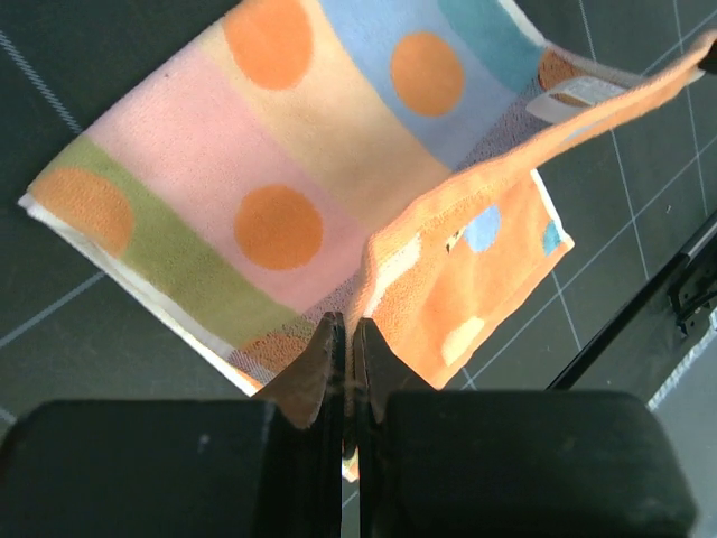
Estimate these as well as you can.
The spot at (696, 187) is at a depth of 17 inches.
Of the pair the spot at (445, 286) and the spot at (640, 198), the one farther out is the spot at (640, 198).
Given the spot at (632, 274) and the spot at (364, 380), the farther one from the lens is the spot at (632, 274).
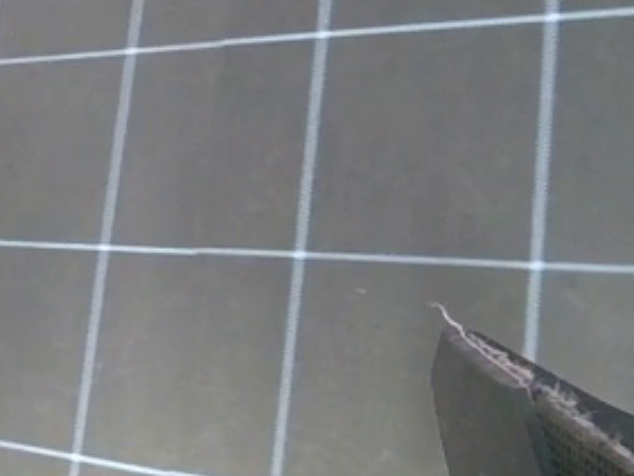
The spot at (353, 364) is at a depth of 16 inches.
Of the pair the spot at (86, 75) and the spot at (222, 395), the one farther out is the spot at (86, 75).
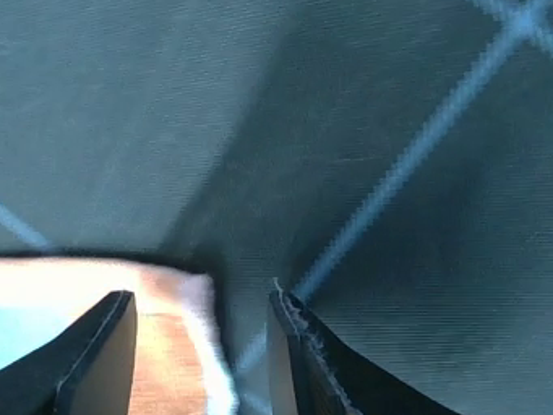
The spot at (456, 198) is at a depth of 5 inches.
